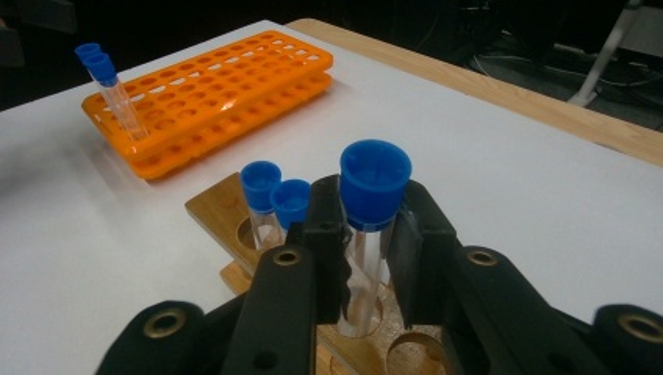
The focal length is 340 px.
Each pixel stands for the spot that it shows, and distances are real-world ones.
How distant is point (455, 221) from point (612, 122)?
27.1 centimetres

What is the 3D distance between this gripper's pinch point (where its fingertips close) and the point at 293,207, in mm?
22

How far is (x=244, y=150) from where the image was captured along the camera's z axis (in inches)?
13.66

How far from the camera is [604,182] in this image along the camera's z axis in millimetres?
296

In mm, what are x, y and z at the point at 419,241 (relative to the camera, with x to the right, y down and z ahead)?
(18, 11, 70)

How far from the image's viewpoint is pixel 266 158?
0.336m

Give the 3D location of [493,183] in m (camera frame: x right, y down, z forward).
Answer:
(0.144, -0.003, 0.300)

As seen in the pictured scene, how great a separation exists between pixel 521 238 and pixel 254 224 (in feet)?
0.689

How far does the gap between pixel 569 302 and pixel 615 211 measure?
10.5cm

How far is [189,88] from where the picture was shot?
355 mm

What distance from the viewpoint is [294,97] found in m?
0.379

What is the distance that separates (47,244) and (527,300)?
1.120ft

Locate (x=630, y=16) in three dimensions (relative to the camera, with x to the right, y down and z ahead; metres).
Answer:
(1.073, -0.611, 1.212)

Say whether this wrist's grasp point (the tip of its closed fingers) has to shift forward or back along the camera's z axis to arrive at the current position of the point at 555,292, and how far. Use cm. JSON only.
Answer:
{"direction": "forward", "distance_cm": 11.4}

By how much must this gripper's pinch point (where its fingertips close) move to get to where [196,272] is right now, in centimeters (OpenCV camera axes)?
(-10.8, 5.6, 13.6)

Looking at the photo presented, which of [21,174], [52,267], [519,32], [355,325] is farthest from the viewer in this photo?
[519,32]

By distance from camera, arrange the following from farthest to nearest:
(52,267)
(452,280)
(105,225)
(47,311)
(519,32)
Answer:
(519,32) → (105,225) → (52,267) → (47,311) → (452,280)

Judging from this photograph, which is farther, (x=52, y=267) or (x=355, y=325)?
(x=52, y=267)

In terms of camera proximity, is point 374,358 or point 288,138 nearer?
point 374,358

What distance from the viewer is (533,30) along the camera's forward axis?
1544 millimetres

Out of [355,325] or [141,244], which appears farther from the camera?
[141,244]

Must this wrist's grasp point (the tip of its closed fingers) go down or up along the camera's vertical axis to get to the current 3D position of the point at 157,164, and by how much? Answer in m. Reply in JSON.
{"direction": "up", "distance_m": 0.026}

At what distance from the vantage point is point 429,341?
0.420 ft

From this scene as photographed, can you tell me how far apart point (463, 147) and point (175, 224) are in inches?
10.84

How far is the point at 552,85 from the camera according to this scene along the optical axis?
64.06 inches

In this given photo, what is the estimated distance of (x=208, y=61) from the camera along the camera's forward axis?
38.8 cm

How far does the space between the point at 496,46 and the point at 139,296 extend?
7.159 feet
